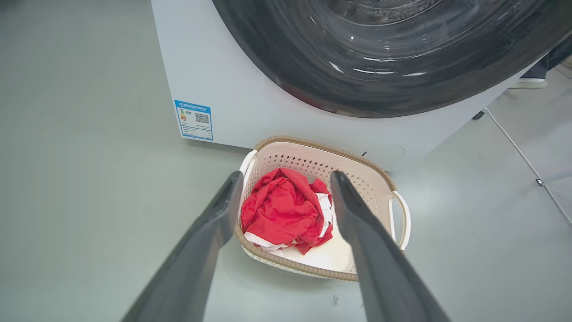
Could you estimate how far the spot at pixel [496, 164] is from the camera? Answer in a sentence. The distance from the camera to the spot at pixel [496, 164] is 93.7 cm.
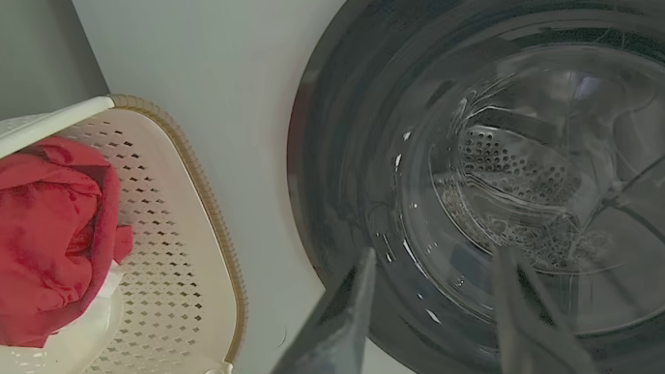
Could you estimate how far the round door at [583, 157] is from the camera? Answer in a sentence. The distance from the camera to the round door at [583, 157] is 39.7 cm.
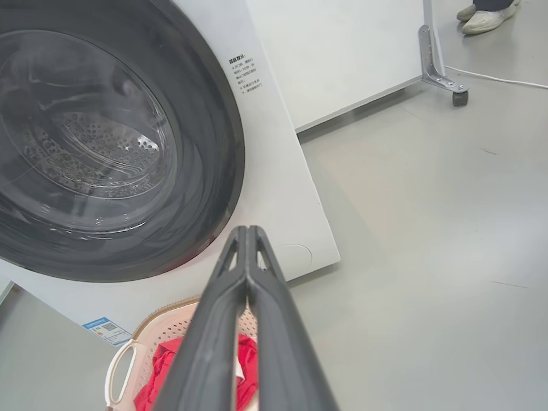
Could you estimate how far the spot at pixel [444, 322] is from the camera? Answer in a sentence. The distance from the camera to the spot at pixel [444, 322] is 48.5 cm.
